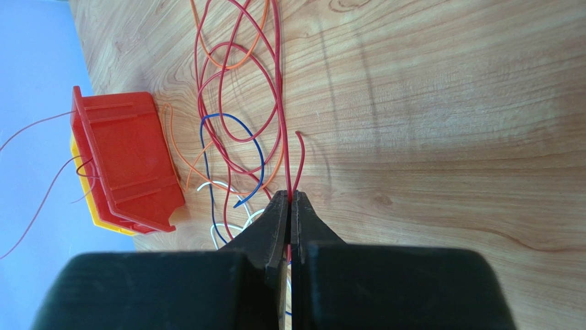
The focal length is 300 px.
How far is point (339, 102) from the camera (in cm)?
15.2
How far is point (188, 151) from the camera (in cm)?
31.5
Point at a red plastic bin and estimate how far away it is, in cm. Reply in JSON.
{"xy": [137, 195], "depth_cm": 31.7}
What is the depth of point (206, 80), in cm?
24.8
